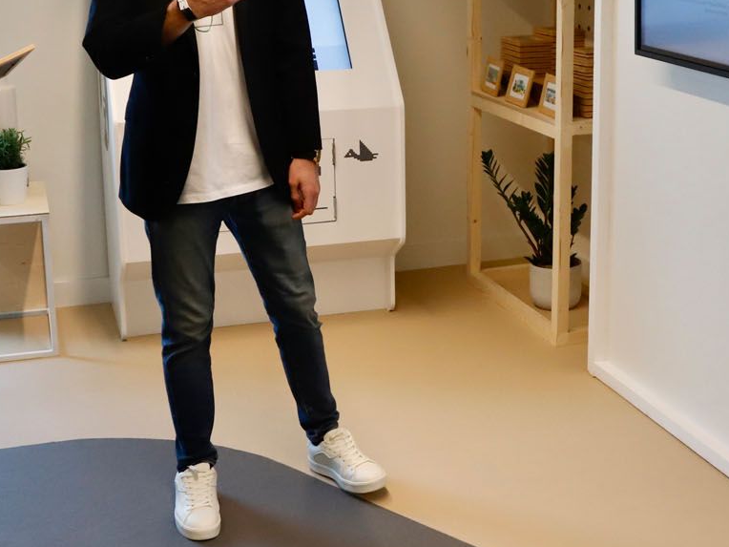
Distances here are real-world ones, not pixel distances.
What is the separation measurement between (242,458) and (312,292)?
0.68 metres

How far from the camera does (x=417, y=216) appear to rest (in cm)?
546

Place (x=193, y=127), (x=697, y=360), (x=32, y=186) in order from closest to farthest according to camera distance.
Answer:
(x=193, y=127) < (x=697, y=360) < (x=32, y=186)

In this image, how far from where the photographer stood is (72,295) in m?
5.15

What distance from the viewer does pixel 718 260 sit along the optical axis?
3.38 meters

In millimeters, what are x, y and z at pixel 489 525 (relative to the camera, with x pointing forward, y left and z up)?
(3240, -327, -645)

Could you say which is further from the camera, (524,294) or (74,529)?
(524,294)

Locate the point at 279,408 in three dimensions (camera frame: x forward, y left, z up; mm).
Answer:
(4046, 260, -420)

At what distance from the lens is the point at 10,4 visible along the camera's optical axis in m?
4.79

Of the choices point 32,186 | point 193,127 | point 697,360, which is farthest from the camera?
point 32,186

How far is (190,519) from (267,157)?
0.92 metres

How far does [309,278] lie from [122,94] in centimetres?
159

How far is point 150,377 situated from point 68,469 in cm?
71

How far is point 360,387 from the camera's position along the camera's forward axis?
4.18m

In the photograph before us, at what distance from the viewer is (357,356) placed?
4463 millimetres

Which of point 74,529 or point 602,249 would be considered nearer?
point 74,529

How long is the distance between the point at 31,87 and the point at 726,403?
2929 mm

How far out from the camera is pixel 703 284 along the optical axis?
11.4 ft

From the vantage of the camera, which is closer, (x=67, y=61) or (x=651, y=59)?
(x=651, y=59)

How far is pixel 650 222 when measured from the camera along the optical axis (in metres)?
3.74

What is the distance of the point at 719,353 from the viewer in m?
3.44

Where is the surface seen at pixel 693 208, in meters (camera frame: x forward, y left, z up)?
(3.48, -0.95, 0.18)

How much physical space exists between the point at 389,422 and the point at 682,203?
1.13m
